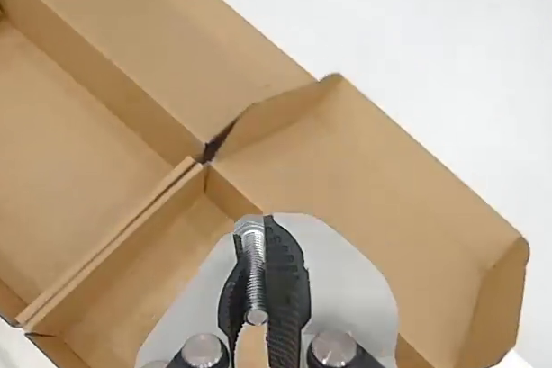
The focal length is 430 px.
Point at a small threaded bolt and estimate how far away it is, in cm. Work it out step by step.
Location: (251, 229)
Opposite edges: (247, 216), (260, 323)
Span in the image = sqrt((260 - 247)^2 + (323 - 216)^2) = 108 px
Real span ≈ 3.1 cm
Distance = focal length * real span / span in the image = 430 * 3.1 / 108 = 12.3 cm
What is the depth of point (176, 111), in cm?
42.0
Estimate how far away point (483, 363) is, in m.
0.39
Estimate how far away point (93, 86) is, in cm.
46.9
